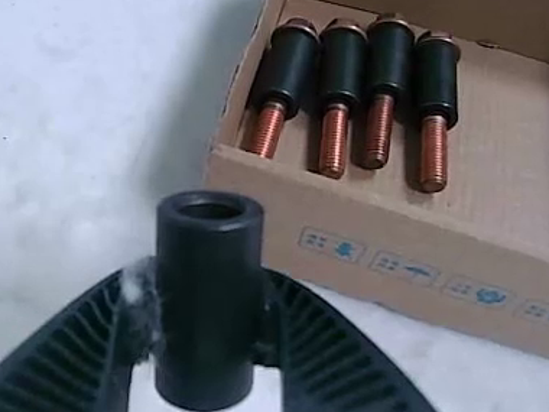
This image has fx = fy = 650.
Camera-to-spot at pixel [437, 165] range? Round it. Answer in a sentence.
It's about 0.23 metres away.
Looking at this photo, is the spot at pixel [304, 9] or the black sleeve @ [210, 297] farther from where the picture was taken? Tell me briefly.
Farther: the spot at pixel [304, 9]
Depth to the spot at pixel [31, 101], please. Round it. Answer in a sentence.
It's roughly 0.23 metres from the lens.
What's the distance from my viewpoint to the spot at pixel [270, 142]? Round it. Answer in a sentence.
The camera is 0.22 metres from the spot at pixel [270, 142].
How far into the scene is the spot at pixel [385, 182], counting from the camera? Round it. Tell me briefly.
Depth: 0.23 metres.
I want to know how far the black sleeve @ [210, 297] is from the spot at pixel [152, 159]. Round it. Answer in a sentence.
The distance is about 0.12 metres.
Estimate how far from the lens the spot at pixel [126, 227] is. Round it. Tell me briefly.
0.21 metres, roughly.
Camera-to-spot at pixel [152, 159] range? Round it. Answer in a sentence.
The depth is 0.23 metres.
